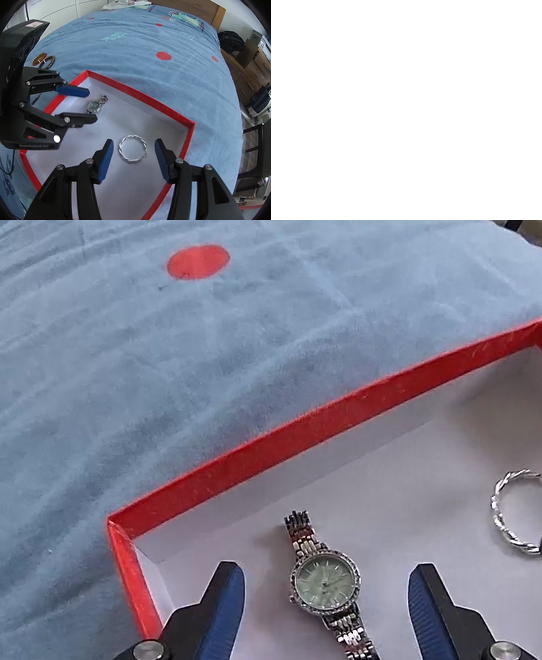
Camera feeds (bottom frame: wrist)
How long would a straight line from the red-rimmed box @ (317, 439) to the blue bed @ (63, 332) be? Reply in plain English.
The real-world distance between the red-rimmed box @ (317, 439) and the blue bed @ (63, 332) is approximately 18.2 cm.
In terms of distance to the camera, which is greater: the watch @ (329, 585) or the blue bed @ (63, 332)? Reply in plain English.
Depth comparison of the watch @ (329, 585) and the blue bed @ (63, 332): the farther is the blue bed.
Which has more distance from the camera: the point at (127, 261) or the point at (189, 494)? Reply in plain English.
In this photo, of the point at (189, 494) and the point at (127, 261), the more distant one is the point at (127, 261).
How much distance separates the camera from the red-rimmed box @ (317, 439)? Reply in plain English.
In camera coordinates, the red-rimmed box @ (317, 439) has a depth of 14.3 cm.
